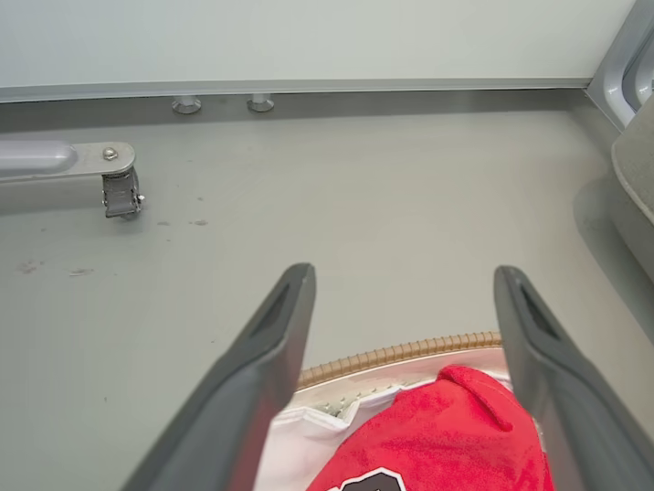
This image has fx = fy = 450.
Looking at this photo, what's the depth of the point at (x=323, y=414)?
roughly 12.8 in
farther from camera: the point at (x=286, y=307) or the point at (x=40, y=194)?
the point at (x=40, y=194)
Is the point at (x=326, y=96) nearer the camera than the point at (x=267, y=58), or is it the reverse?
the point at (x=267, y=58)
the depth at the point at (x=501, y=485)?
roughly 11.3 in
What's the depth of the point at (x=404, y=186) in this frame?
roughly 24.8 in
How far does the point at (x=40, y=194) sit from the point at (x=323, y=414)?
roughly 17.9 in
